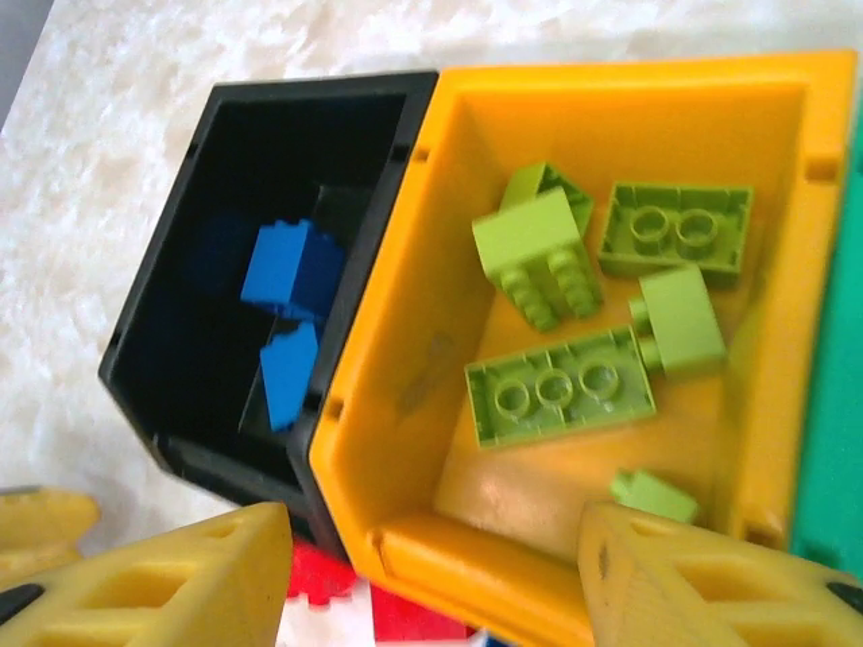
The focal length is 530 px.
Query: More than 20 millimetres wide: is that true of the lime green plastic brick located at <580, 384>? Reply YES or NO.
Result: YES
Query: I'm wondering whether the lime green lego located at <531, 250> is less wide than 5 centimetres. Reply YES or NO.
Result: YES
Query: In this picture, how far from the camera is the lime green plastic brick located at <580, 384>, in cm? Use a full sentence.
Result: Looking through the camera, the lime green plastic brick located at <580, 384> is about 19.4 centimetres away.
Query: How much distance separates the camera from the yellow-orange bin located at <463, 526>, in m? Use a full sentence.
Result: From the lens, the yellow-orange bin located at <463, 526> is about 0.209 metres away.
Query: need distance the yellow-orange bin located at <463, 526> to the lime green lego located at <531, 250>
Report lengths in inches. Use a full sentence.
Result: Going straight from the yellow-orange bin located at <463, 526> to the lime green lego located at <531, 250> covers 4.5 inches.
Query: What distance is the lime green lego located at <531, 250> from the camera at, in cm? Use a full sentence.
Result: From the viewpoint of this photo, the lime green lego located at <531, 250> is 16.5 centimetres away.
